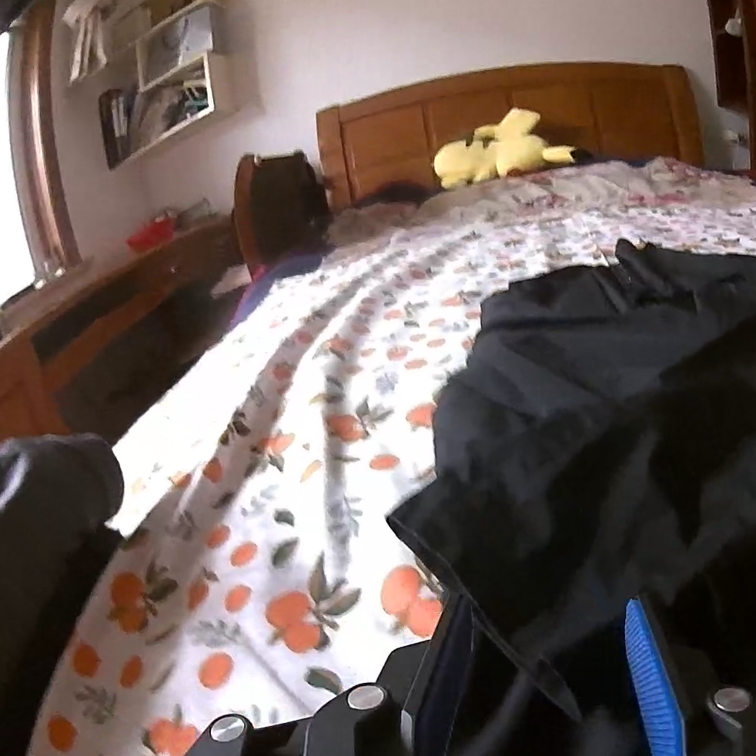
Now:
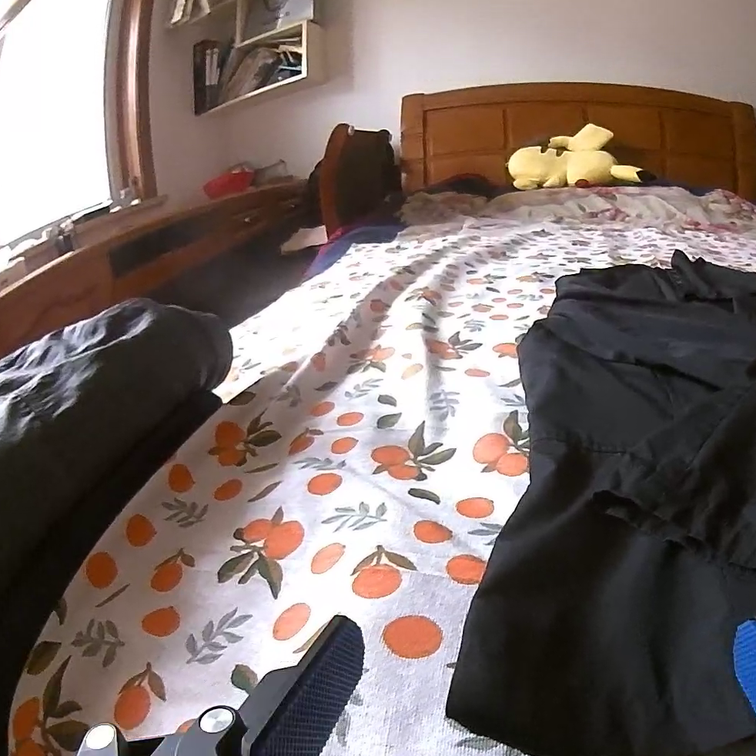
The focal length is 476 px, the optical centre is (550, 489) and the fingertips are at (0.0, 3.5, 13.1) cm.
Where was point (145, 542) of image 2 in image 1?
[70, 746]
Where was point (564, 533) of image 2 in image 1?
out of view
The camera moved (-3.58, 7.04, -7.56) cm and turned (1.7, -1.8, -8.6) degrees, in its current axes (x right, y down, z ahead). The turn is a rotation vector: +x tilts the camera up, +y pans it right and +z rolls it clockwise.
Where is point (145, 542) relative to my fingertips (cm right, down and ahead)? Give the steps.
In image 1: (70, 746)
Lens distortion: too large to triangulate
Estimated depth: about 19.8 cm
Right of the camera: about -23.3 cm
Down from the camera: about 3.0 cm
Offset = (right, down, depth) - fingertips = (-23.3, 3.0, 19.8) - (0.0, 3.5, 13.1) = (-23.3, -0.5, 6.7) cm
Would closing now pinch that exact spot? no
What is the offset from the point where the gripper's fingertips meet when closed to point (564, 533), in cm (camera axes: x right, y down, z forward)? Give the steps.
In image 1: out of view, so can't triangulate
Estimated depth: about 19.7 cm
Right of the camera = (x - centre x) * depth / focal length = (564 - 550) * 19.7 / 476 = 0.6 cm
Down from the camera = (y - centre y) * depth / focal length = (533 - 489) * 19.7 / 476 = 1.8 cm
Offset = (right, down, depth) - fingertips = (0.6, 1.8, 19.7) - (0.0, 3.5, 13.1) = (0.6, -1.7, 6.6) cm
Would closing now pinch that exact spot? no
